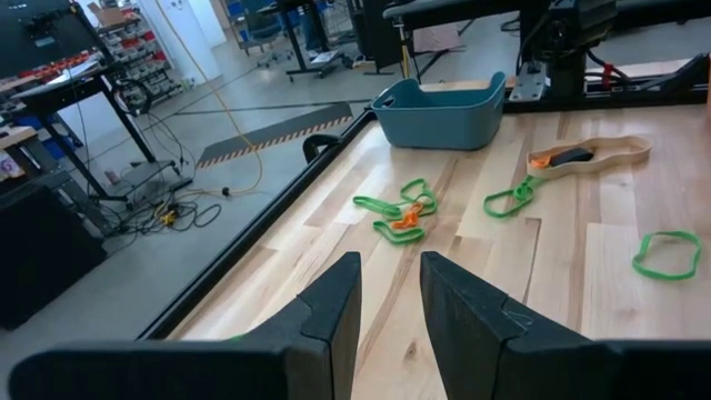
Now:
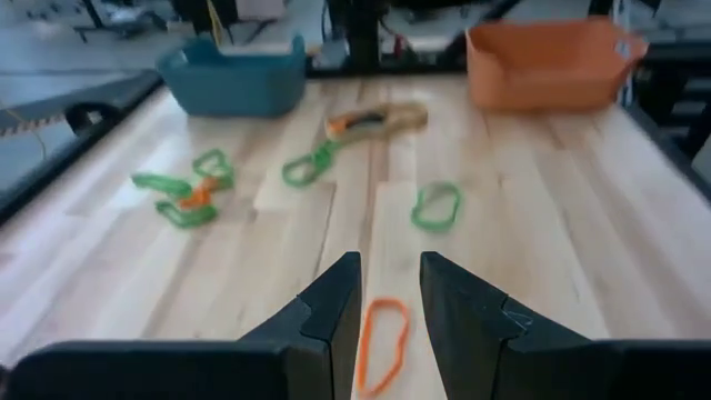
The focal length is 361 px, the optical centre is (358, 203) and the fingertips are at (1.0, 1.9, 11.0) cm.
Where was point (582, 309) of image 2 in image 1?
out of view
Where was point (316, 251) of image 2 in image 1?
[523, 285]
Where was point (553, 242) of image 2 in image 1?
out of view
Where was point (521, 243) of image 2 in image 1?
out of view
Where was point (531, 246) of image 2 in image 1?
out of view
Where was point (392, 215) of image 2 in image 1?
[607, 259]
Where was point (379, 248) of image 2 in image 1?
[593, 292]
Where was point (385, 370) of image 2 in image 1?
out of view
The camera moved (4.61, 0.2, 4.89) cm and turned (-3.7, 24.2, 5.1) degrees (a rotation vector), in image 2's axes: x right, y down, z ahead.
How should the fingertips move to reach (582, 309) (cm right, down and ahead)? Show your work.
In image 1: out of view, so can't triangulate
Depth ≈ 27.0 cm
Right of the camera ≈ 16.9 cm
Down from the camera ≈ 8.0 cm
Offset = (right, down, depth) - fingertips = (16.9, 8.0, 27.0) - (1.0, 1.9, 11.0) = (15.9, 6.1, 16.0) cm
Is that point where the fingertips would close? no
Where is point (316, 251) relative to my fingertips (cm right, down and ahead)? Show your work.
In image 1: (523, 285)
Lens distortion: small
With the camera's turn undone = (523, 285) rotated by (3.7, -24.2, -5.1) degrees = (364, 247)
Shift in x = 364 - 316 = 48 px
Pixels from centre = 364 - 358 = 6 px
Depth = (focal length · move right - pixels from centre · move ahead) / shift = (361 · 4.61 - 6 · 4.89) / 48 = (1664.21 - 29.34) / 48 = 1634.87 / 48 = 34.1 cm
Right of the camera = (x - centre x) · depth / focal length = (316 - 358) · 34.1 / 361 = -4.0 cm
Down from the camera = (y - centre y) · depth / focal length = (251 - 203) · 34.1 / 361 = 4.5 cm
Offset = (right, down, depth) - fingertips = (-4.0, 4.5, 34.1) - (1.0, 1.9, 11.0) = (-5.0, 2.6, 23.1) cm
Is that point where the fingertips would close? no
